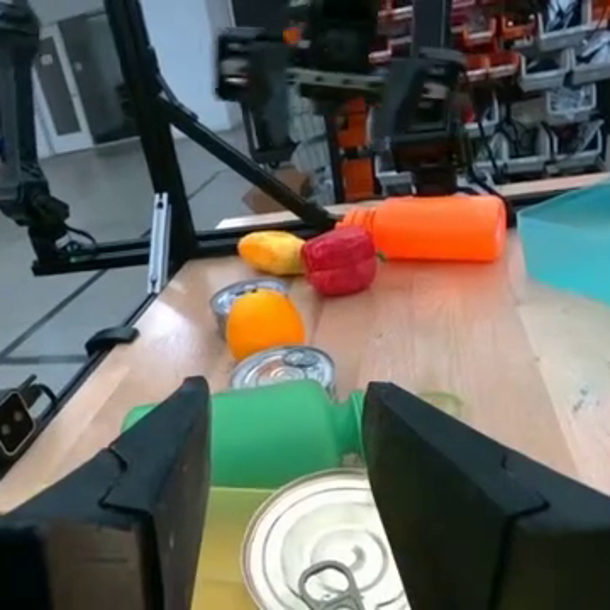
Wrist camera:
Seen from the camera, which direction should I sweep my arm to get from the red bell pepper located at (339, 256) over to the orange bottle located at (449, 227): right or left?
right
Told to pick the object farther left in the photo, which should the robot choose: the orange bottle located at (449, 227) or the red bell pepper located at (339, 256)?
the red bell pepper
